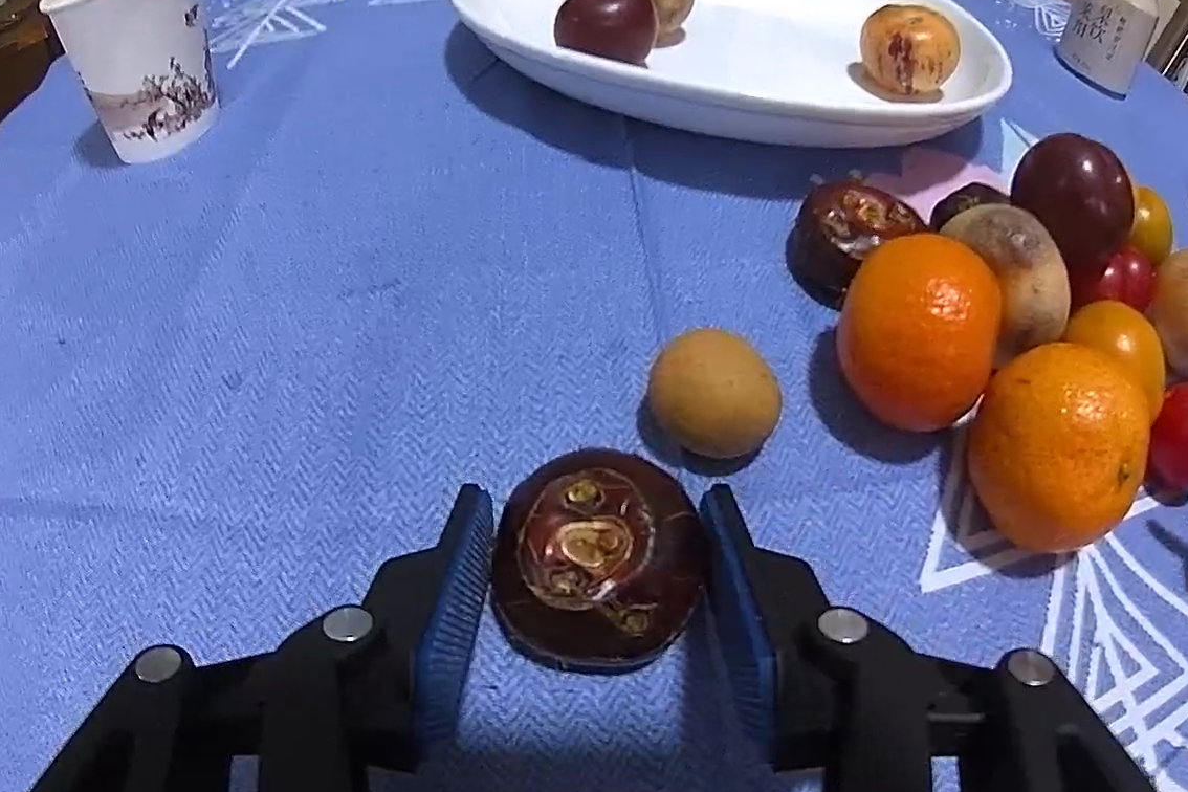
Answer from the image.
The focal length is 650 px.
Would a camera move just long enough to touch the paper cup be too short to touch the dark brown round fruit @ (600, 551)?
A: no
B: yes
Answer: A: no
If I put my fingers on the right side of the dark brown round fruit @ (600, 551), from the camera's view, are they between the dark brown round fruit @ (600, 551) and the paper cup?
A: yes
B: no
Answer: B: no
Suppose the lens is sharp at the distance of the paper cup. Is the dark brown round fruit @ (600, 551) blurry from being in front of the focus or behind the focus?
A: behind the focus
B: in front of the focus
Answer: B: in front of the focus
In a Cartesian frame with y pointing up over the image, would subtracting the y of the dark brown round fruit @ (600, 551) from the y of the paper cup give a positive or negative number?
A: negative
B: positive
Answer: B: positive
Suppose a toss meant for the dark brown round fruit @ (600, 551) hit the paper cup instead. Did it go wide to the left or right of the target, as seen by the camera?
A: left
B: right
Answer: A: left
